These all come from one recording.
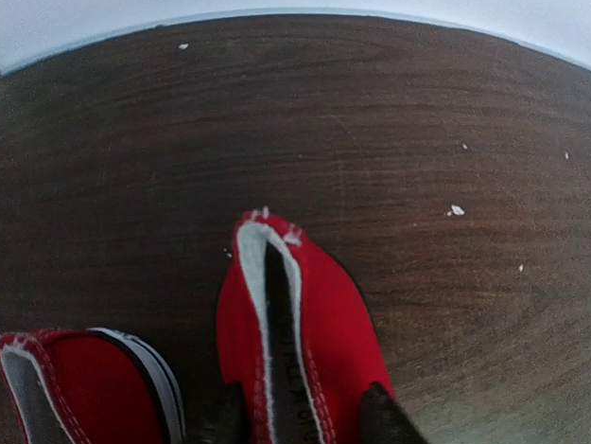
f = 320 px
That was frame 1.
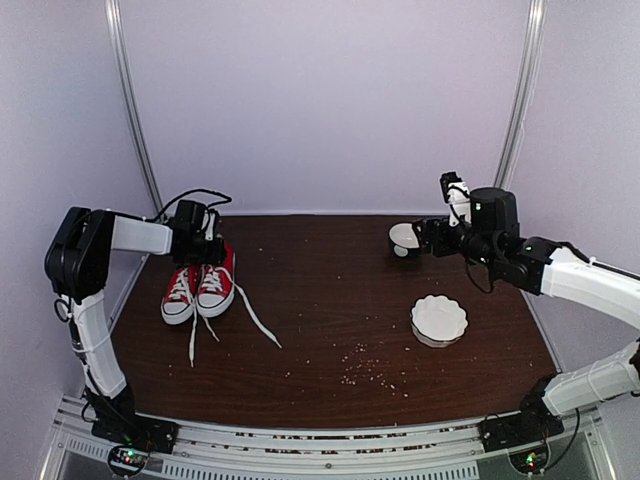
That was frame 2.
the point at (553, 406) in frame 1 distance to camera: 5 in.
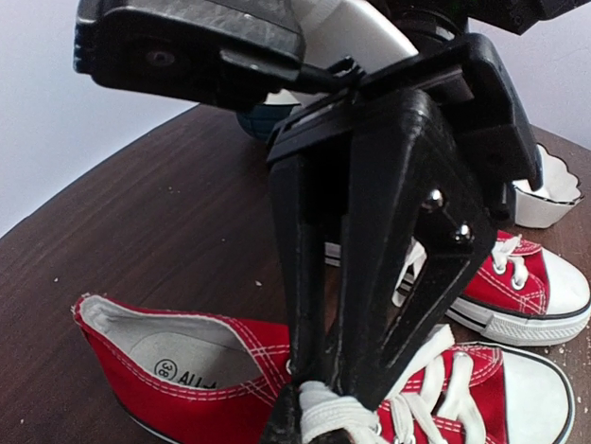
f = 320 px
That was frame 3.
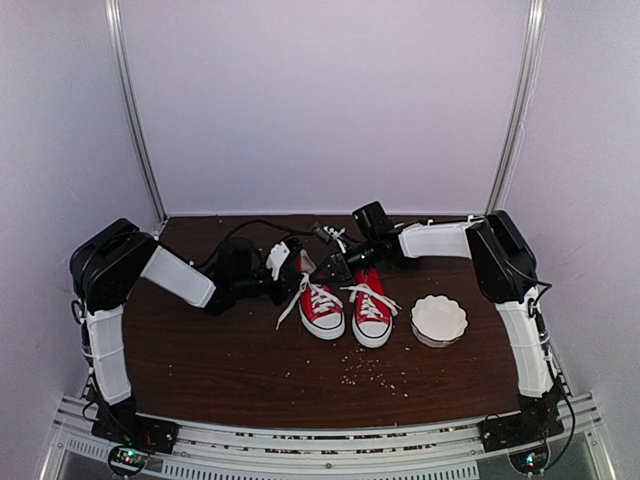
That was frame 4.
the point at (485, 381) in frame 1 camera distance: 5 in.
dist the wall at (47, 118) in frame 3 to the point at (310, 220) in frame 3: 15 in.
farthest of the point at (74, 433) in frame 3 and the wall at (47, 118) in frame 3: The wall at (47, 118) in frame 3.
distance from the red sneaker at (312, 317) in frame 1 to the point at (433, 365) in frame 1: 4 in.
